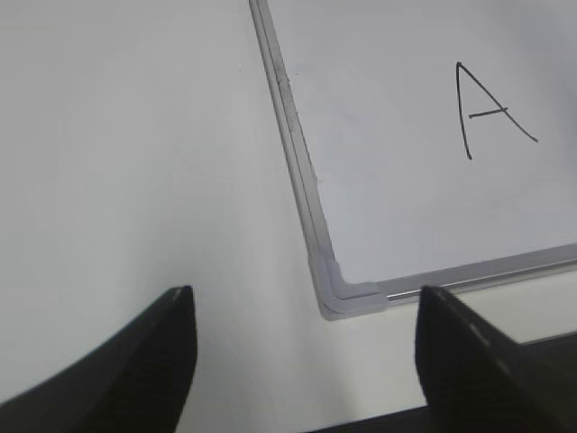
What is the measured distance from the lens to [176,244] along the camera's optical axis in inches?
14.68

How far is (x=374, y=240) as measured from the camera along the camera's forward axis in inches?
14.25

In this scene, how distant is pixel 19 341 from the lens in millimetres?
340

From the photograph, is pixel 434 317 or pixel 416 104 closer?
pixel 434 317

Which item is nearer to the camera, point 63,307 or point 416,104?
point 63,307

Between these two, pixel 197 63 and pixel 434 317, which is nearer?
pixel 434 317

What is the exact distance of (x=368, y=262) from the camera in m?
0.353

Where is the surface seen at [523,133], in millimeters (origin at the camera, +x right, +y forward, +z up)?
(212, 404, 61)

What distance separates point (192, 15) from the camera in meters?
0.516

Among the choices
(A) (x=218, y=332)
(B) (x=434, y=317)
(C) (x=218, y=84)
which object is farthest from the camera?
(C) (x=218, y=84)

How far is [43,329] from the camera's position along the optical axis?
0.343 m

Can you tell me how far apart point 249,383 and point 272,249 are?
10.3 centimetres

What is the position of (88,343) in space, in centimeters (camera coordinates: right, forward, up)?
(-15.0, 33.6, -10.6)

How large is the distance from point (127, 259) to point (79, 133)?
0.502 ft

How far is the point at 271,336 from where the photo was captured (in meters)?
0.330

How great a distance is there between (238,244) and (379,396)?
0.156 m

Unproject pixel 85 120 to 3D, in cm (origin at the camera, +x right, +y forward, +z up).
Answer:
(-20.4, 44.7, 8.1)

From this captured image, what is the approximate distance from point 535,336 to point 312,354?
0.160 m

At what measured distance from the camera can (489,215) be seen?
36.7 cm

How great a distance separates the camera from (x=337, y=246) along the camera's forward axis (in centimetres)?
36.1

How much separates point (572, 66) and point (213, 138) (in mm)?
359

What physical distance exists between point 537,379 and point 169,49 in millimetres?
492

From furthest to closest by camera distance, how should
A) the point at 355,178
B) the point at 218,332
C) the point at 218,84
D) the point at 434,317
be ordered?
the point at 218,84
the point at 355,178
the point at 218,332
the point at 434,317
